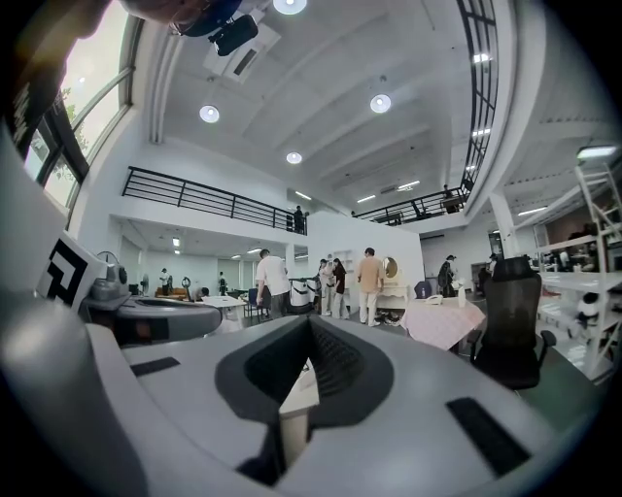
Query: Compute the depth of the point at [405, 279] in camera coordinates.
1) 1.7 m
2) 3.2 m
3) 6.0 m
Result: 2
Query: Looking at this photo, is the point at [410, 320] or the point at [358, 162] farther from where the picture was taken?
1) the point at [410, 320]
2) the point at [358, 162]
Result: 2
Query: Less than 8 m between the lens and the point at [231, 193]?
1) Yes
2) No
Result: 1
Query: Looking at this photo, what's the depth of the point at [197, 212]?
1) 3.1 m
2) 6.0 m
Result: 1
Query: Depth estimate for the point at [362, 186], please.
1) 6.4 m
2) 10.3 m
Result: 1
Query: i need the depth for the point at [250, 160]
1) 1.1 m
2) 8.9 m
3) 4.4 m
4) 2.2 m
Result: 3
